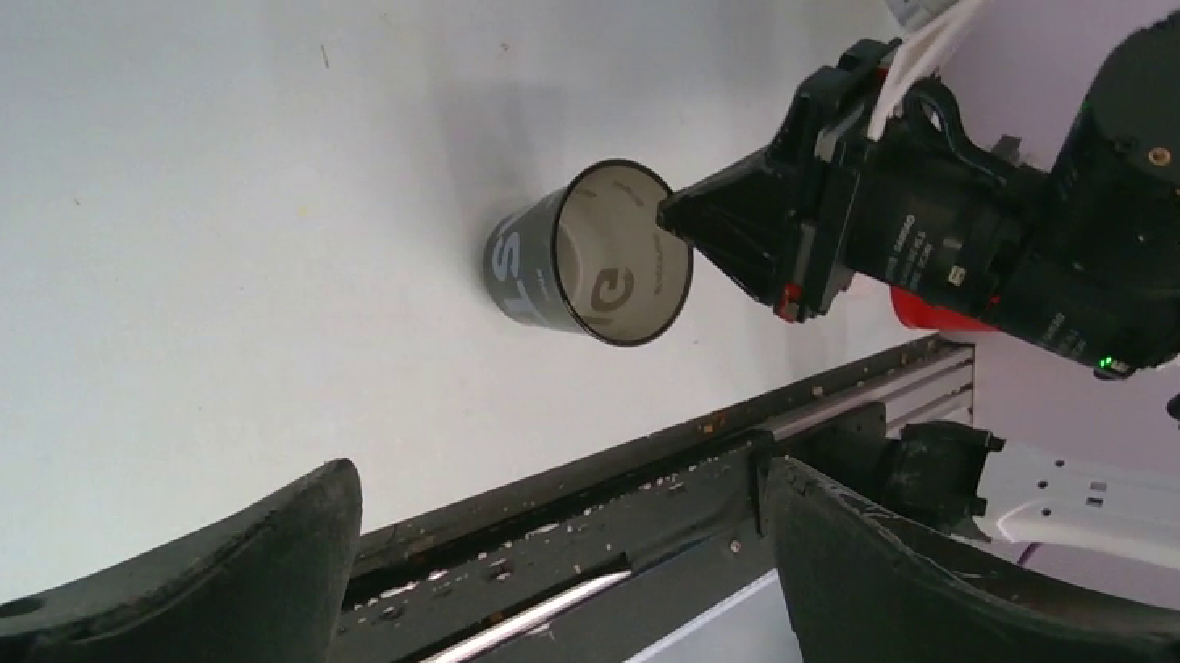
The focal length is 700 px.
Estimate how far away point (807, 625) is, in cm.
12.2
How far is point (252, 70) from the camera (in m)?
0.31
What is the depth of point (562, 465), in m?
0.44
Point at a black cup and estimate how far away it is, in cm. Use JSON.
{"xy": [586, 266], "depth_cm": 40.2}
